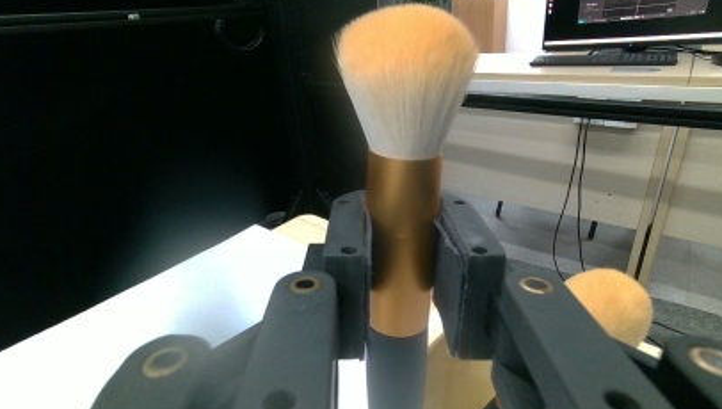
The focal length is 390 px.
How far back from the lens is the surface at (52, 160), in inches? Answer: Roughly 42.6 in
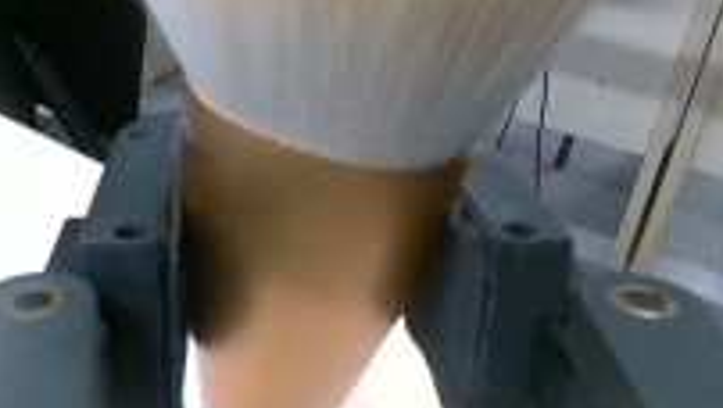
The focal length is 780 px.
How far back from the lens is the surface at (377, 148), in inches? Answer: Roughly 2.9 in
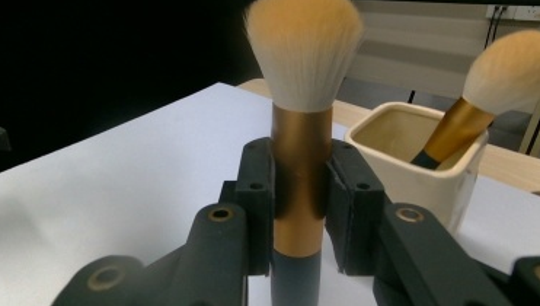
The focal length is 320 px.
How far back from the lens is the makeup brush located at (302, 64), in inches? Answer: Roughly 2.5 in
